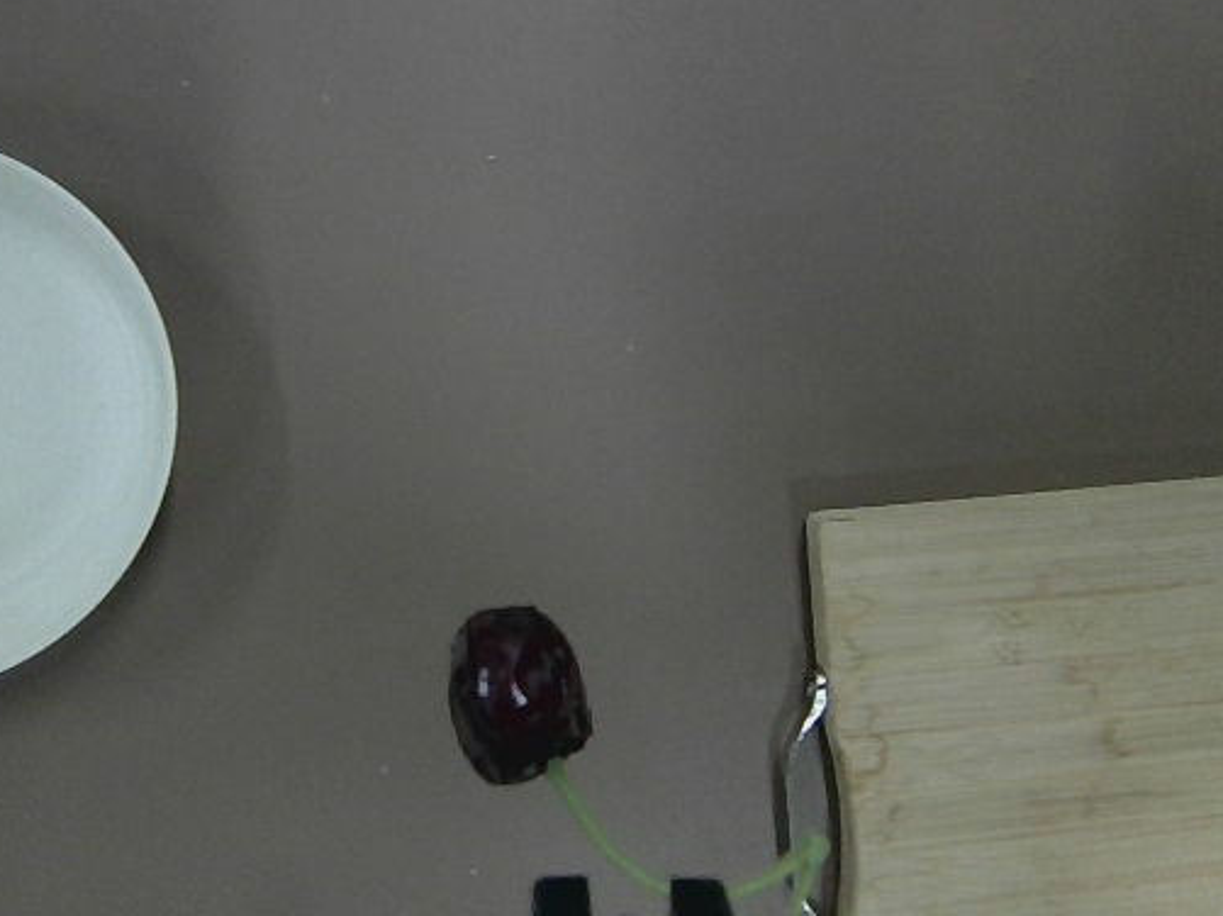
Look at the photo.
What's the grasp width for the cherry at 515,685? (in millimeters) 24 mm
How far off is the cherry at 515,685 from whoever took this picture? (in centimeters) 19.9 cm
